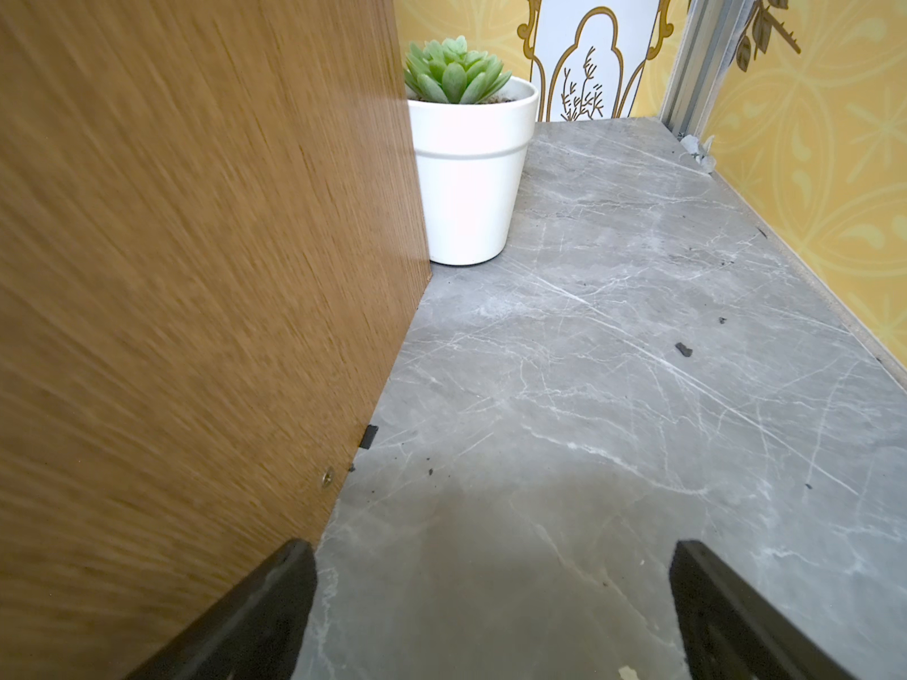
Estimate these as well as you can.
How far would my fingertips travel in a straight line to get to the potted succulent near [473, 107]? Roughly 184mm.
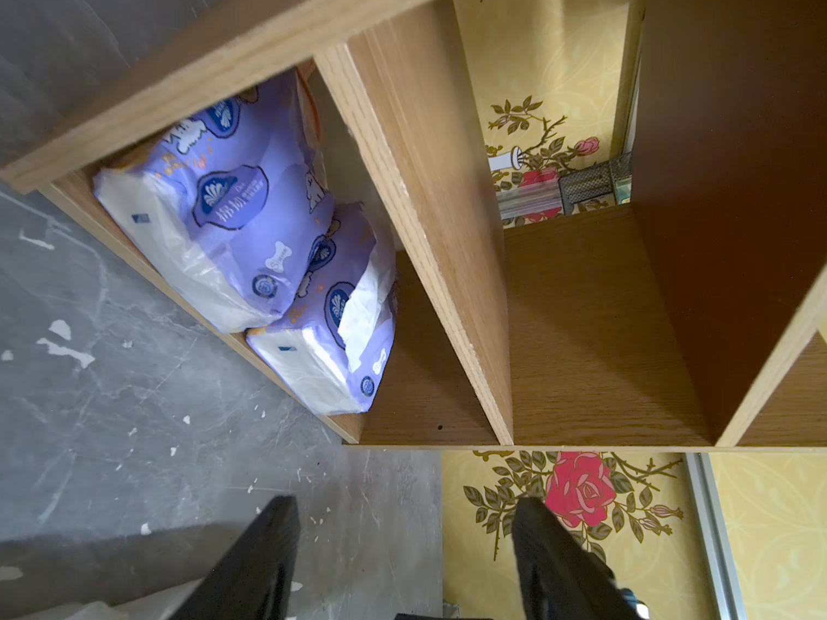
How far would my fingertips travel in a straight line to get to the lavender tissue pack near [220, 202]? Roughly 168mm.
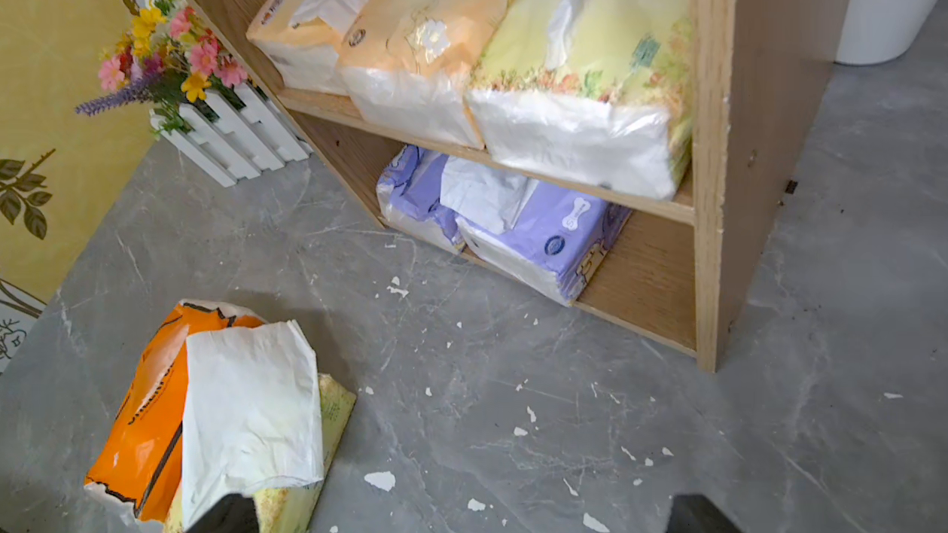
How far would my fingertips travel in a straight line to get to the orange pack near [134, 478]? Roughly 375mm.
